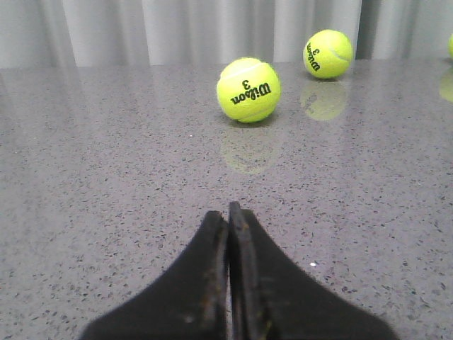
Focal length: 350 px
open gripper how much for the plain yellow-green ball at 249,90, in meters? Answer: 0.066 meters
